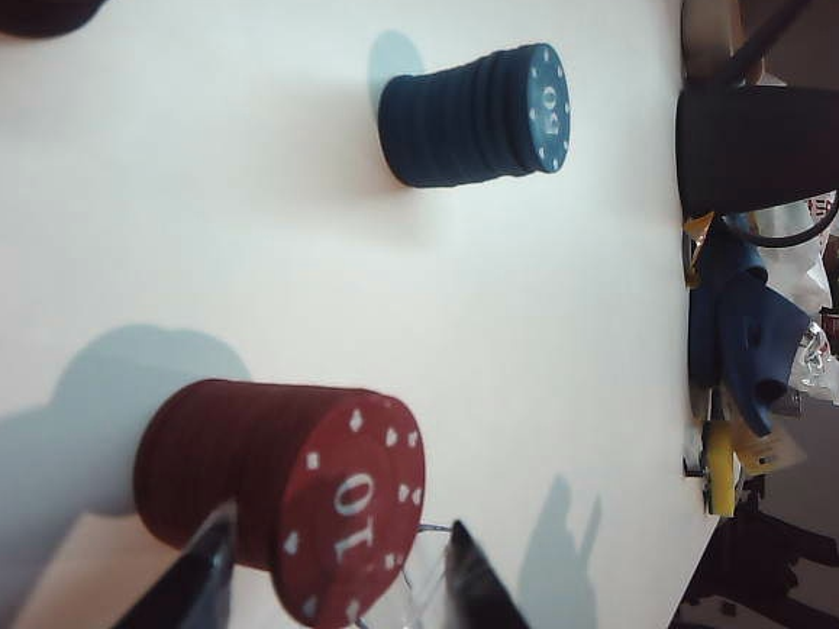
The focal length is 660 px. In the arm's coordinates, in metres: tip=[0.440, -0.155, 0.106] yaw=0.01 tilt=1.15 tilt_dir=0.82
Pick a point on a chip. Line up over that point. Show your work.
Chip: pixel (349, 503)
Going straight down, the gripper lands at: (275, 537)
Offset right in the image ≈ 0.018 m
Offset up in the image ≈ 0.003 m
Image right, in the arm's axes = (cos(yaw), sin(yaw)) = (cos(0.01), sin(0.01)) = (1.000, 0.010)
Image up, in the arm's axes = (-sin(yaw), cos(yaw)) = (-0.010, 1.000)
Move = offset right · image right + offset up · image up = 0.018 · (1.000, 0.010) + 0.003 · (-0.010, 1.000) = (0.018, 0.003) m
Goal = tip + move = (0.440, -0.155) + (0.018, 0.003) = (0.458, -0.152) m
Length of the move = √(0.018² + 0.003²) = 0.018 m
Lined up already (within 0.02 m)? 0.018 < 0.02, so yes
